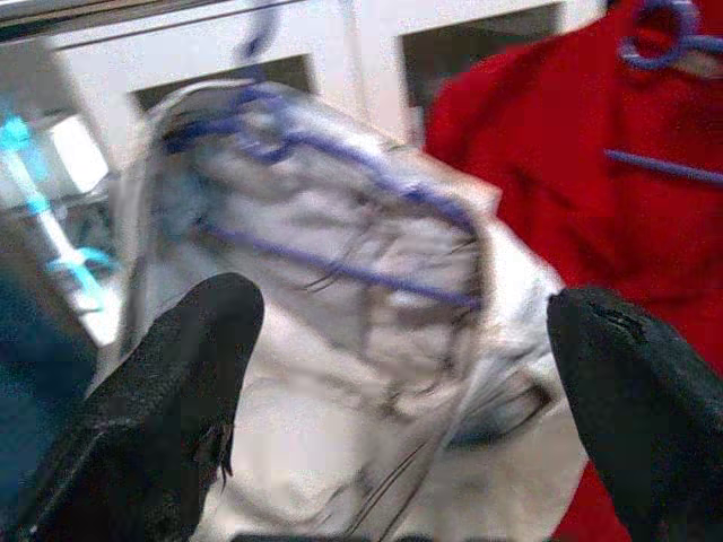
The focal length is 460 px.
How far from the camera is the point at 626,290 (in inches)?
14.44

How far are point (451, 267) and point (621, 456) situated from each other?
168mm

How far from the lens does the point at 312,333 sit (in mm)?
387

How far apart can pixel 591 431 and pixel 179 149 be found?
11.23 inches

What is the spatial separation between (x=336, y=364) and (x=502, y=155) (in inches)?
8.75

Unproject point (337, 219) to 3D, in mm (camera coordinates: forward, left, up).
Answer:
(287, 18, 32)

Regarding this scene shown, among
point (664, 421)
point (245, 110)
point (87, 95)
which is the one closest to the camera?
point (664, 421)

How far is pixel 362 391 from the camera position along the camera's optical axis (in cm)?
39.9

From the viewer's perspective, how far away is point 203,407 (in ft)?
0.238

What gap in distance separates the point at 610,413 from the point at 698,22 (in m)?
0.305

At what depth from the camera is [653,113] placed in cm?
30.3

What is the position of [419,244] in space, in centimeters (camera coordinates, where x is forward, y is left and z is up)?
(24.6, -2.9, 1.4)

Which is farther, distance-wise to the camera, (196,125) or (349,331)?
(349,331)

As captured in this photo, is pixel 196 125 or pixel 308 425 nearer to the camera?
pixel 196 125

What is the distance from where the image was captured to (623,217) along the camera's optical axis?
339 millimetres

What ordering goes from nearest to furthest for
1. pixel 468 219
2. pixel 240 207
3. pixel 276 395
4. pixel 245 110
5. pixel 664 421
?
pixel 664 421 → pixel 468 219 → pixel 245 110 → pixel 240 207 → pixel 276 395

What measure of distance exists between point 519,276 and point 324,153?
0.130 metres

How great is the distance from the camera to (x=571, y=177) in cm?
34.0

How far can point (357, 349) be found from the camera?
1.257 feet

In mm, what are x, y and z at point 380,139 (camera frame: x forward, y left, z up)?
(257, -8, 74)

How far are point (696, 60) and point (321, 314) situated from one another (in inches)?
11.71

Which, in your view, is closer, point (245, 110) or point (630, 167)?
point (245, 110)

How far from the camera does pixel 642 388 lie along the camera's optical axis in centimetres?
7.0
